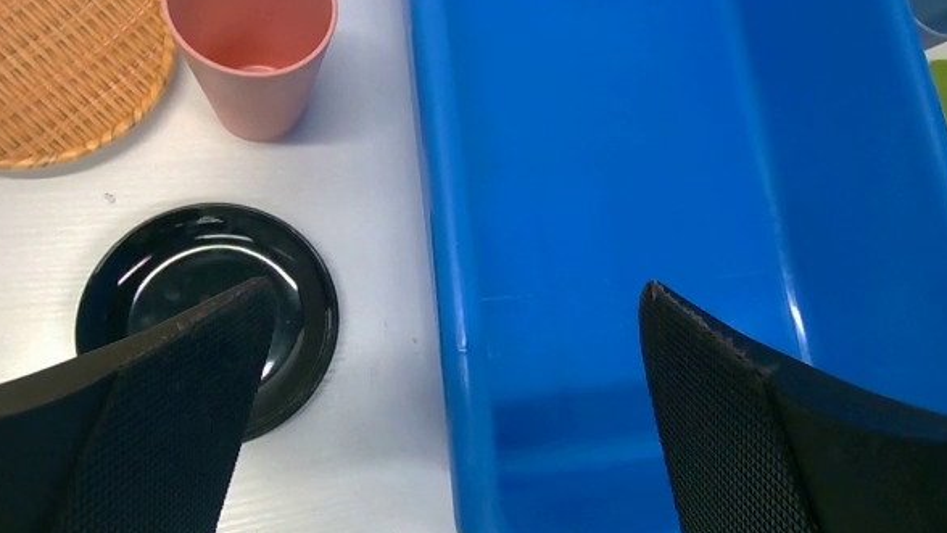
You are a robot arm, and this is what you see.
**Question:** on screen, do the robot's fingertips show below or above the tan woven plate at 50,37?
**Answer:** below

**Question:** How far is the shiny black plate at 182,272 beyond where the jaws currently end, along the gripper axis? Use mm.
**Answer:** approx. 141 millimeters

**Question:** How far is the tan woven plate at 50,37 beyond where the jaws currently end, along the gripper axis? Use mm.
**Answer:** approx. 260 millimeters

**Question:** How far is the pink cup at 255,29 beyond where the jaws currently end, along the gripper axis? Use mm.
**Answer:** approx. 271 millimeters

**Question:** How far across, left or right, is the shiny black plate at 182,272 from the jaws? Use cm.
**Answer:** left by 18.0 centimeters

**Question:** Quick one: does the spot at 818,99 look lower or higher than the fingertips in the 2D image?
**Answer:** higher

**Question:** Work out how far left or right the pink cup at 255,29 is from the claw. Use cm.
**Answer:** left by 14.1 centimeters

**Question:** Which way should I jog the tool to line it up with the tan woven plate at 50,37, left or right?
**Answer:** left

